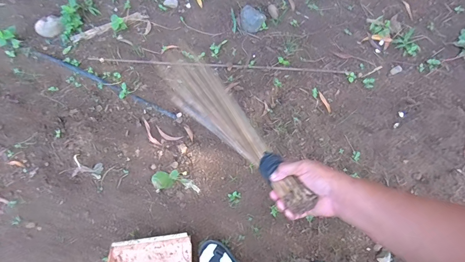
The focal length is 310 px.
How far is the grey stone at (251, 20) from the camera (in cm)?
142.1
